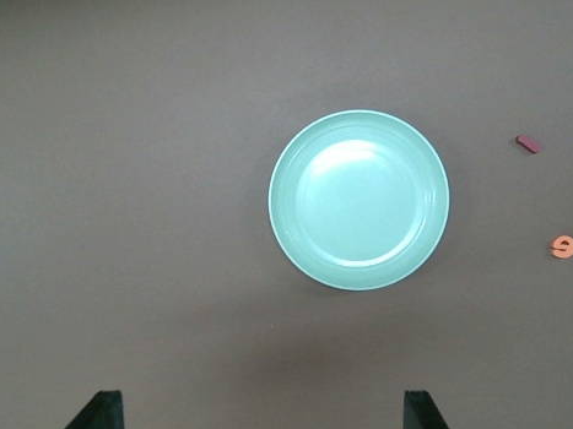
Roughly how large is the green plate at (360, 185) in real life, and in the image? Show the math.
True span ≈ 19.7 cm
Edges: (358, 110), (358, 289)
Apparent span = 289 − 110 = 179 px
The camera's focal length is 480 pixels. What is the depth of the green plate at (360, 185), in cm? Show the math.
Depth = focal length × true span / apparent span = 480 × 19.7 / 179 = 52.8 cm
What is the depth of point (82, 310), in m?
0.562
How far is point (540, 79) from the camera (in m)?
0.528
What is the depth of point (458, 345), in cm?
55.1
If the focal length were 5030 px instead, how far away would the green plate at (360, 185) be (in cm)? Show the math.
Depth = focal length × true span / apparent span = 5030 × 19.7 / 179 = 553.6 cm
